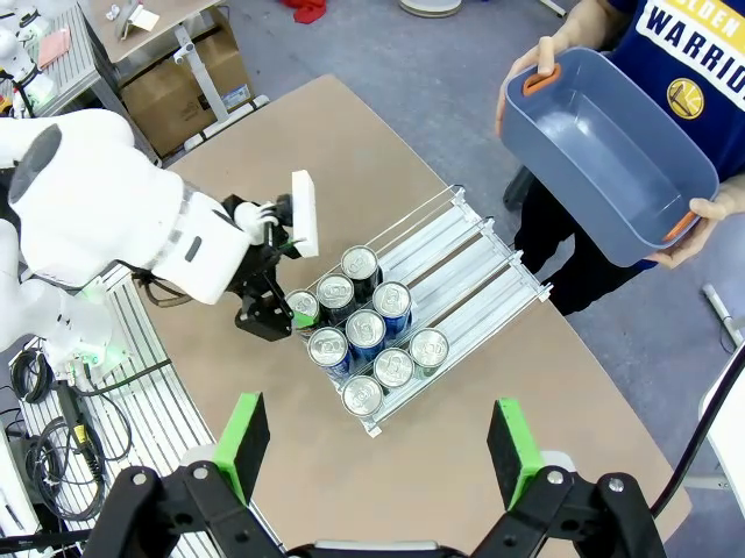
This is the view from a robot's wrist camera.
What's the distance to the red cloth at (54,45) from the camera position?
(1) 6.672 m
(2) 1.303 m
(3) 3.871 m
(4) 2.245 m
(2) 1.303 m
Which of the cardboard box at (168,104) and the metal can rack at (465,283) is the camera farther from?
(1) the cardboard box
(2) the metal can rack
(1) the cardboard box
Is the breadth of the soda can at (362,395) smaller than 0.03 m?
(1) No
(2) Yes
(1) No
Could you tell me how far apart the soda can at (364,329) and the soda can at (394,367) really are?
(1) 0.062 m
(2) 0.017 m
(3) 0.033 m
(1) 0.062 m
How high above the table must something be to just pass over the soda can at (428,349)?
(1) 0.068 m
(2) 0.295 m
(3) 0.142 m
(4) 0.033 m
(3) 0.142 m
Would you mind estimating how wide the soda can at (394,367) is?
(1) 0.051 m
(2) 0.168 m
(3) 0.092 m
(1) 0.051 m
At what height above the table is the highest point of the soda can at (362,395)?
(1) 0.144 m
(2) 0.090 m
(1) 0.144 m
